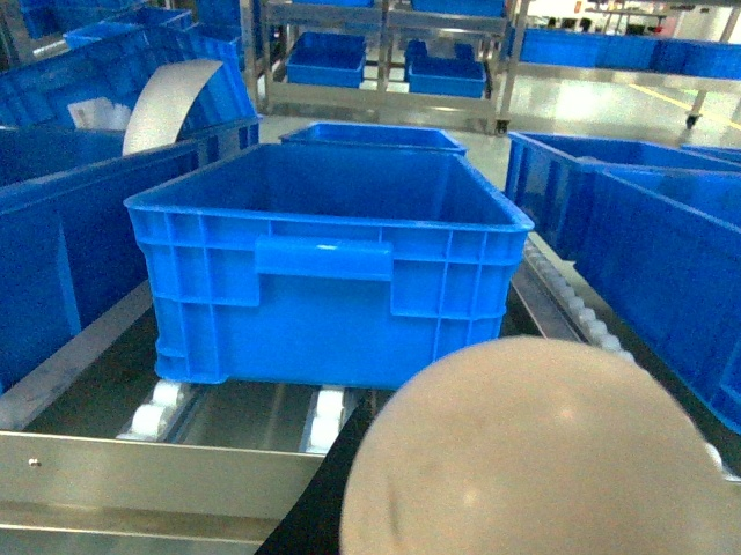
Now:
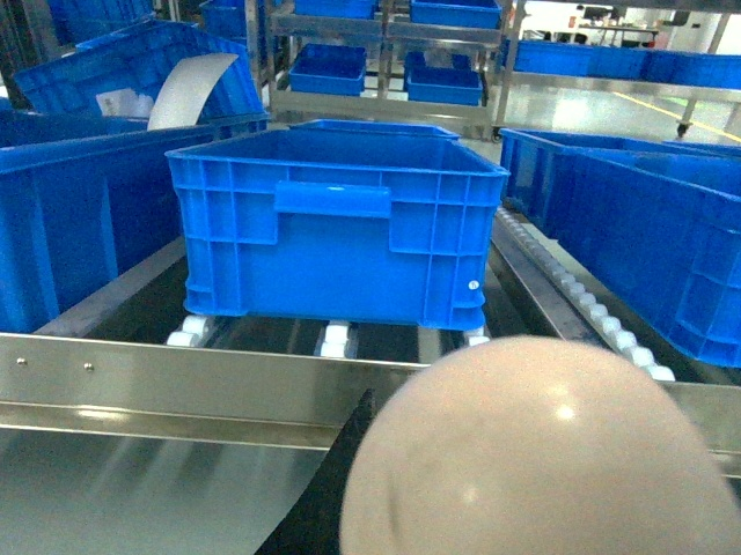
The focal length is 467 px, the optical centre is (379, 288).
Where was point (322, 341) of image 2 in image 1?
[313, 413]
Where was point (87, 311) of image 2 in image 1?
[37, 387]
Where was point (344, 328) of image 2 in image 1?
[339, 394]
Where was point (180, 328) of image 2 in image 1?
[150, 397]
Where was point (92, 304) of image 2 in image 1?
[44, 375]
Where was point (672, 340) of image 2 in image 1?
[715, 409]
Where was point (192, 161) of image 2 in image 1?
[156, 213]
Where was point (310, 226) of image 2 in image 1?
[298, 285]
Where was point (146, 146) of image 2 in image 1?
[112, 178]
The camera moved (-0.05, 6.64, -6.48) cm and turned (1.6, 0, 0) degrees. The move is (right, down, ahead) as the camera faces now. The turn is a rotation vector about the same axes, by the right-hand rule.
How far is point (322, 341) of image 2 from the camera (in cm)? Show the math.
In image 1: (313, 413)
Lens distortion: small
Corrected for the turn = (313, 413) rotated by (-1.6, 0, 0) degrees = (312, 427)
Shift in y = 427 - 341 = 86 px
Pixels from centre = 427 - 288 = 139 px
Depth = (focal length * move down - pixels from centre * move ahead) / shift = (467 * 6.64 - 139 * (-6.48)) / 86 = (3100.88 - (-900.72)) / 86 = 4001.6 / 86 = 46.5 cm
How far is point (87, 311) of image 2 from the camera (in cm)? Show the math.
In image 1: (37, 387)
Lens distortion: small
Corrected for the turn = (37, 387) rotated by (-1.6, 0, 0) degrees = (35, 401)
Shift in y = 401 - 311 = 90 px
Pixels from centre = 401 - 288 = 113 px
Depth = (focal length * move down - pixels from centre * move ahead) / shift = (467 * 6.64 - 113 * (-6.48)) / 90 = (3100.88 - (-732.24)) / 90 = 3833.12 / 90 = 42.6 cm
